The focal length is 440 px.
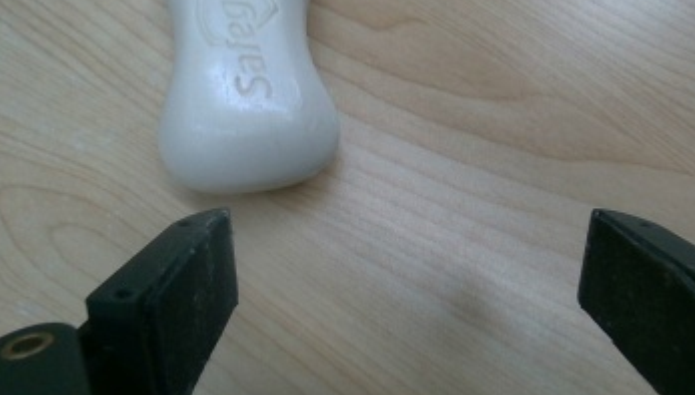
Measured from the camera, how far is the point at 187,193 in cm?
14.2

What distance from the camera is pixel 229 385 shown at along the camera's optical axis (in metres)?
0.13

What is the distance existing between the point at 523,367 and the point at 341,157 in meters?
0.09

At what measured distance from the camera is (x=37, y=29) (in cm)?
15.9

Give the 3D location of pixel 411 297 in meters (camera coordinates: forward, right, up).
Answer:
(0.132, 0.020, -0.031)

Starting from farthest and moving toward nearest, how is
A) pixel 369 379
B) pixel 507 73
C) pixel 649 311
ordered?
pixel 507 73 > pixel 369 379 > pixel 649 311

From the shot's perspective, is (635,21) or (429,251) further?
(635,21)

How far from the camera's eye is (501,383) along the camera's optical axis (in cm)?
12.5

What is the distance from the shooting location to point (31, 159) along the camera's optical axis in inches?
5.74

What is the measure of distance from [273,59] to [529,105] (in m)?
0.09

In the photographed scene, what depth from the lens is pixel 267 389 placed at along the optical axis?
12.6cm

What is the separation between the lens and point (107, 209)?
5.55 inches

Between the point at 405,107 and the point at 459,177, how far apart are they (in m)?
0.03

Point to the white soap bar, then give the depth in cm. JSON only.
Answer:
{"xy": [247, 79], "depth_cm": 11.9}

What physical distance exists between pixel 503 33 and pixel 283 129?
9.4 centimetres

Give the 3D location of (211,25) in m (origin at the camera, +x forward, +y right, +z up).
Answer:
(0.124, -0.037, 0.048)

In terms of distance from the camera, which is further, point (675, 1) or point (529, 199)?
point (675, 1)

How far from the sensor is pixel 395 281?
0.13m
